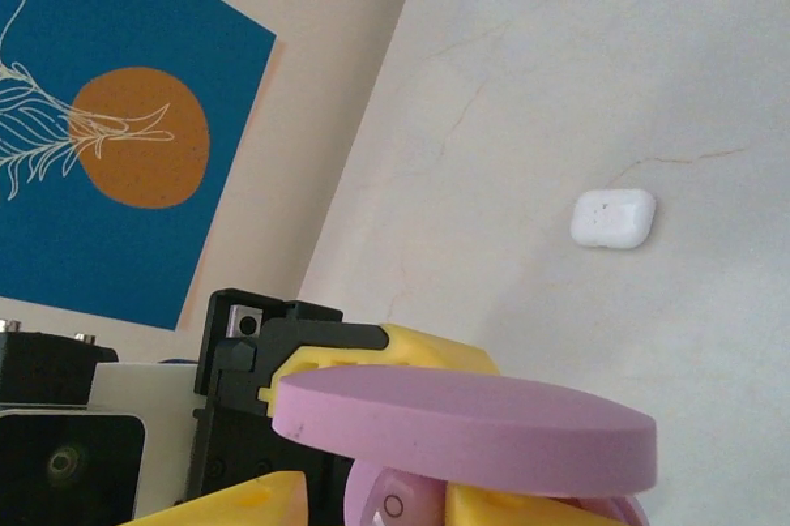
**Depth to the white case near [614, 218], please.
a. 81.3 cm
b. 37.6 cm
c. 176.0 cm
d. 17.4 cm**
b.

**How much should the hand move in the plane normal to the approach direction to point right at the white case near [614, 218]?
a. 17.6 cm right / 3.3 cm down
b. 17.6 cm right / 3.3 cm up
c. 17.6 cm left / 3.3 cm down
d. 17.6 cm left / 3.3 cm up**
a.

